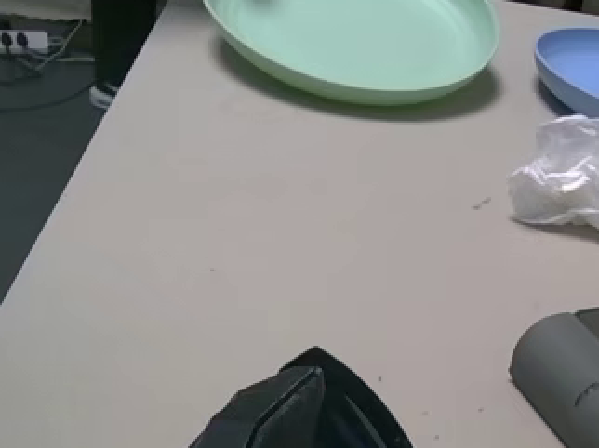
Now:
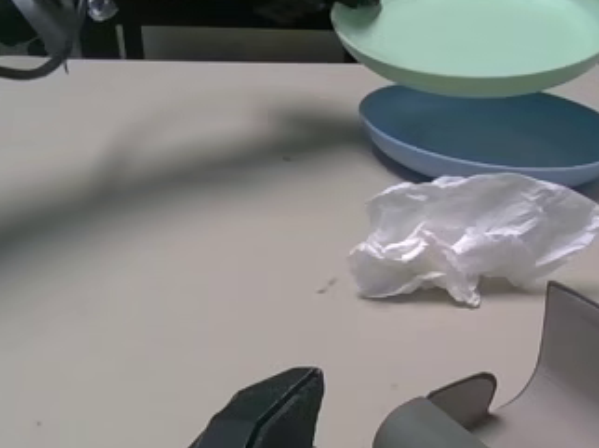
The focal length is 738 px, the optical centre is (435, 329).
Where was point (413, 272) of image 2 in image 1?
[568, 205]
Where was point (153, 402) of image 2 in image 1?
[313, 274]
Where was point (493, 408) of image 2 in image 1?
out of view
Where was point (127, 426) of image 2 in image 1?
[288, 289]
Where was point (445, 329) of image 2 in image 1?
[591, 265]
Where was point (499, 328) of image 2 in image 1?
out of view
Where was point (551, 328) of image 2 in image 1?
out of view
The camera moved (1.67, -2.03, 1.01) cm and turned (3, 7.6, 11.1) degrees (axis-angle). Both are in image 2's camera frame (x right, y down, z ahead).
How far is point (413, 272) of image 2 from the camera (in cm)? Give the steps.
Same point in image 1: (568, 205)
Lens distortion: small
With the camera's turn undone = (568, 205) rotated by (-3, -7.6, -11.1) degrees = (447, 232)
Shift in y = 232 − 272 = -40 px
Pixels from centre = 232 − 329 = -97 px
Depth = (focal length × move down − pixels from centre × move ahead) ÷ shift = (738 × (-2.03) − (-97) × 1.01) ÷ (-40) = (-1498.14 − (-97.97)) ÷ (-40) = -1400.17 ÷ (-40) = 35.0 cm
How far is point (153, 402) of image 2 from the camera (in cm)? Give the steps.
Same point in image 1: (313, 274)
Lens distortion: small
With the camera's turn undone = (313, 274) rotated by (-3, -7.6, -11.1) degrees = (206, 346)
Shift in y = 346 − 402 = -56 px
Pixels from centre = 346 − 329 = 17 px
Depth = (focal length × move down − pixels from centre × move ahead) ÷ shift = (738 × (-2.03) − 17 × 1.01) ÷ (-56) = (-1498.14 − 17.17) ÷ (-56) = -1515.31 ÷ (-56) = 27.1 cm
